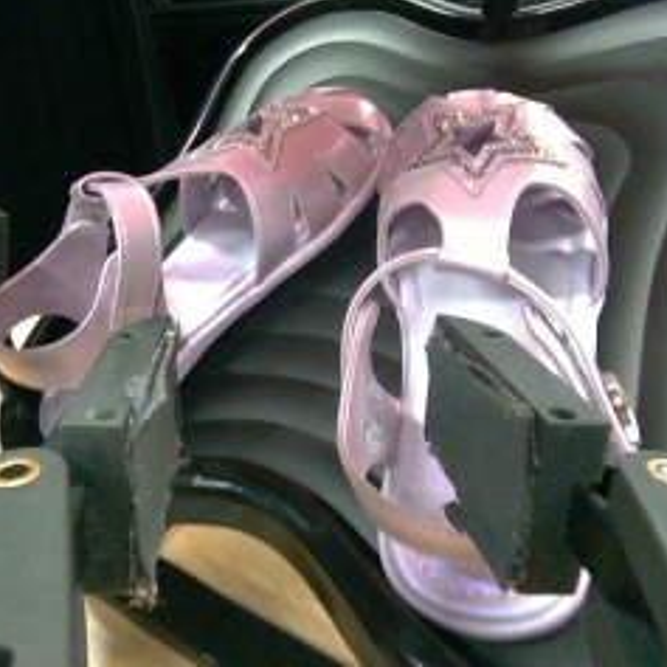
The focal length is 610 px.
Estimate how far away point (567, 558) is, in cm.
7.3
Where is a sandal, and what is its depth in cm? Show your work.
Location: (277, 181)
Edge pixels: (14, 382), (342, 90)
Apparent size = √((342 − 14)² + (382 − 90)²) = 439 px
True size ≈ 15.8 cm
Distance from the camera = focal length × true size / apparent size = 610 × 15.8 / 439 = 22.0 cm
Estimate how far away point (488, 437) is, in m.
0.079
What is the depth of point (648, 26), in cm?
24.4
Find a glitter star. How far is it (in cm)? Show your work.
Location: (482, 139)
Edge pixels: (415, 170), (523, 128)
Apparent size = √((523 − 415)² + (170 − 128)²) = 116 px
True size ≈ 3.6 cm
Distance from the camera = focal length × true size / apparent size = 610 × 3.6 / 116 = 18.9 cm
